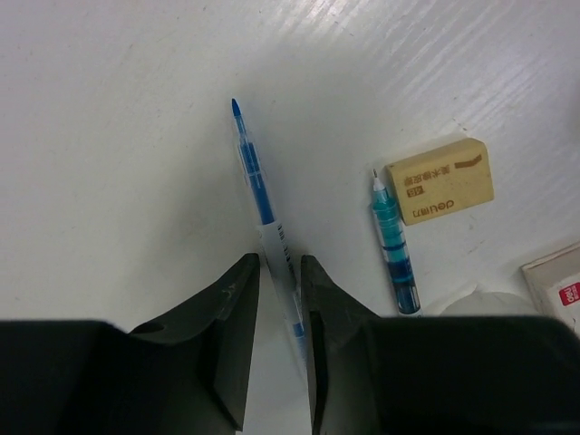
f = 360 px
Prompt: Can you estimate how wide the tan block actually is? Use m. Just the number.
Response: 0.023

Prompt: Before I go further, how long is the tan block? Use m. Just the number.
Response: 0.032

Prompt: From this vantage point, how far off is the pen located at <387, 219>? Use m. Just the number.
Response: 0.132

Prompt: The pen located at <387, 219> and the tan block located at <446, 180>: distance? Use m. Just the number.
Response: 0.025

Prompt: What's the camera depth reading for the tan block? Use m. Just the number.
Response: 0.121

